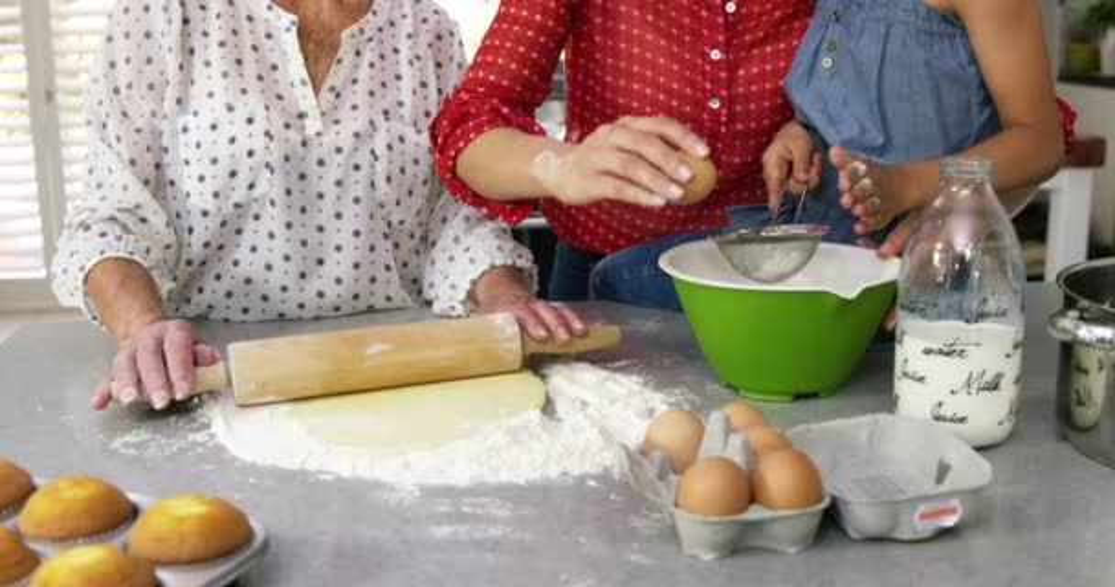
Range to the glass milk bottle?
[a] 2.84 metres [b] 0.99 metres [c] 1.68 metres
c
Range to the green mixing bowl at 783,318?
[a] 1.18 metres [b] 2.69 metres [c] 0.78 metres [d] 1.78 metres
d
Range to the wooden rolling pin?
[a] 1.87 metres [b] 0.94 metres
a
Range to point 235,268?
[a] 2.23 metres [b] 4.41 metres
a
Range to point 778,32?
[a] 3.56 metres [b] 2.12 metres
b
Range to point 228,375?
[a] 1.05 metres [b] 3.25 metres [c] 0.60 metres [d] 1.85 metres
d
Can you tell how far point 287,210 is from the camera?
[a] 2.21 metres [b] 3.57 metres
a
